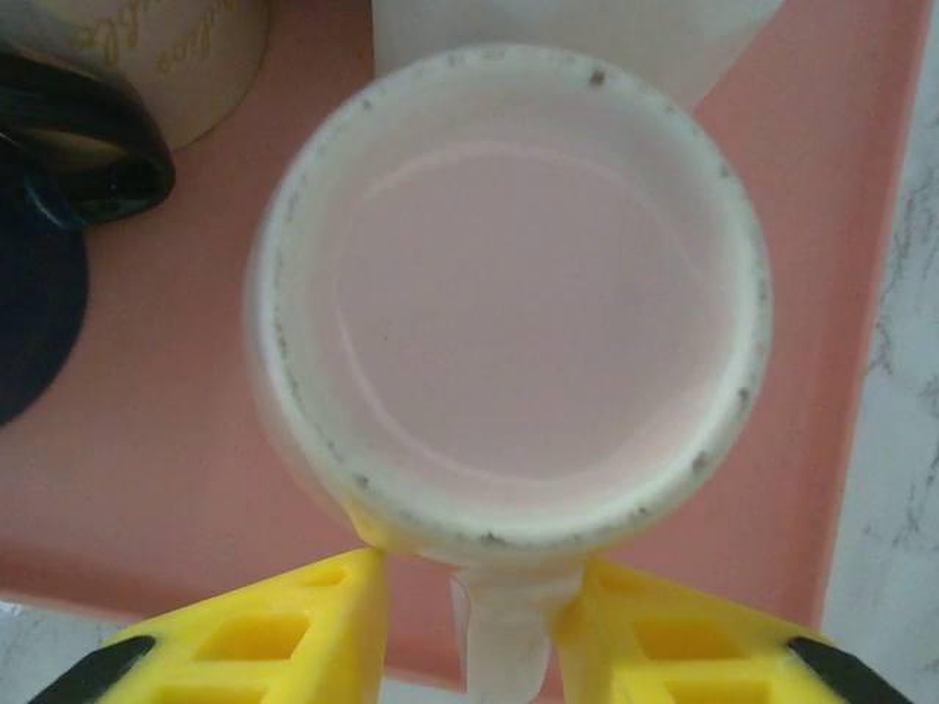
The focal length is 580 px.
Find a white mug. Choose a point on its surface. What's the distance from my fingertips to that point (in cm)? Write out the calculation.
Where the fingertips would meet: pixel (472, 579), depth ~ 9.3 cm
White mug: pixel (506, 294), depth ~ 6.2 cm
Forward = object depth - fingertip depth = 6.2 - 9.3 = -3.1 cm
Right of the fingertips ~ 0.3 cm
Down from the fingertips ~ -4.3 cm
Distance = sqrt(forward**2 + right**2 + down**2) = sqrt((-3.1)**2 + 0.3**2 + (-4.3)**2) = 5.3 cm
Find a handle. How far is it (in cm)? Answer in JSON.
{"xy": [44, 96], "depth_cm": 10.5}
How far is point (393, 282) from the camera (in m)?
0.061
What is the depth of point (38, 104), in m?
0.104
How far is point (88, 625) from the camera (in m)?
0.146
